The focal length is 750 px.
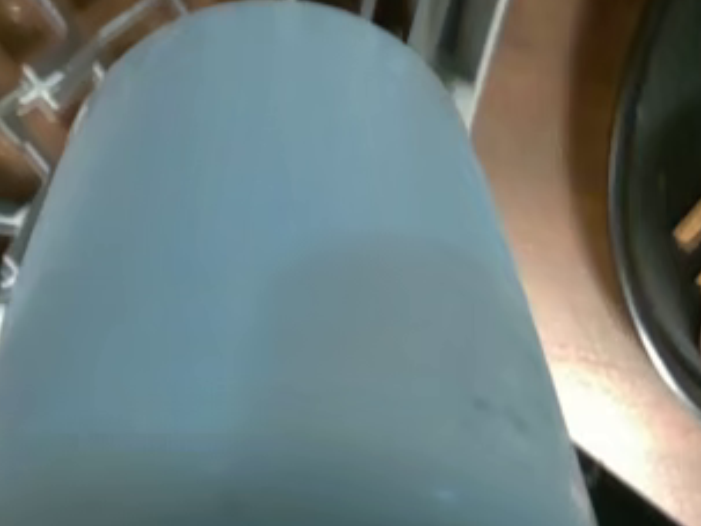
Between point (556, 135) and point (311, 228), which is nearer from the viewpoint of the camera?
point (311, 228)

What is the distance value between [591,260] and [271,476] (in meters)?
0.305

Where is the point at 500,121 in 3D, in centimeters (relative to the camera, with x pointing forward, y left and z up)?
(30.8, -6.0, 5.8)

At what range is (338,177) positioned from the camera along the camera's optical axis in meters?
0.083

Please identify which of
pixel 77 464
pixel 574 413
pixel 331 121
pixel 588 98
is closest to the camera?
pixel 77 464

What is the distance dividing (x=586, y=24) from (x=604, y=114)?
0.127 ft

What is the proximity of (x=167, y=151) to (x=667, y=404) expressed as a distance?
0.354 meters

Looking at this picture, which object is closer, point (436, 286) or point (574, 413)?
point (436, 286)

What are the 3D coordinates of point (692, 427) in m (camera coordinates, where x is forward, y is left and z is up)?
(0.392, -0.166, -0.079)

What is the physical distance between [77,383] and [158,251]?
1.6 centimetres

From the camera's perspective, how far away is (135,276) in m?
0.072

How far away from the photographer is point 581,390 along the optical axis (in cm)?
37.0

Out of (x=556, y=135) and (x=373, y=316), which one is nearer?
(x=373, y=316)

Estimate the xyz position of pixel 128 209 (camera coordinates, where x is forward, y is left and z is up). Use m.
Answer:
(0.079, 0.024, 0.006)

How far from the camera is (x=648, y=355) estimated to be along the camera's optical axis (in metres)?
0.347

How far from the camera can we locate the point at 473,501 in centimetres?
6.4

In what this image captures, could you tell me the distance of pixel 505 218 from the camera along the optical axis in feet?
1.072

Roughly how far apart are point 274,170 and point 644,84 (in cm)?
26.2

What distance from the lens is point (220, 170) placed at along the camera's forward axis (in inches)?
3.18

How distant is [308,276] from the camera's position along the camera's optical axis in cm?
7.3

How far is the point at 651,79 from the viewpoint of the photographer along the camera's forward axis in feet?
1.009

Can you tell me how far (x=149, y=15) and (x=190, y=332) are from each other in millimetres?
223

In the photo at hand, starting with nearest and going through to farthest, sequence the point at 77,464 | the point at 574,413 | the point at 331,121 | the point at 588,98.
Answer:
the point at 77,464 → the point at 331,121 → the point at 588,98 → the point at 574,413
